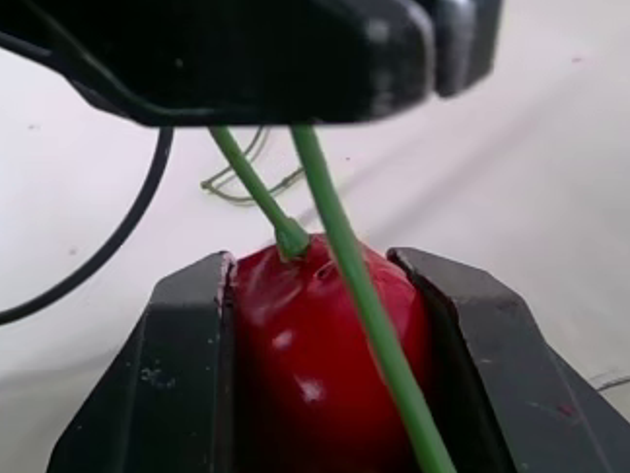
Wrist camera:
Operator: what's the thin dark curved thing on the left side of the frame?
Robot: It looks like a black cable.
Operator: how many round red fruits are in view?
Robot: just one
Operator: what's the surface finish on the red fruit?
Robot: smooth and glossy, with bright highlights
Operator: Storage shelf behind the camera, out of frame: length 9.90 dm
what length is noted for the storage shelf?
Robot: 9.90 dm
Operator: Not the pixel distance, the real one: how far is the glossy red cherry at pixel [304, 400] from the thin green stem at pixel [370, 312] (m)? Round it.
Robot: ~0.01 m
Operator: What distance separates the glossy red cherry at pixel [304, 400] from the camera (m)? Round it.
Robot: ~0.07 m
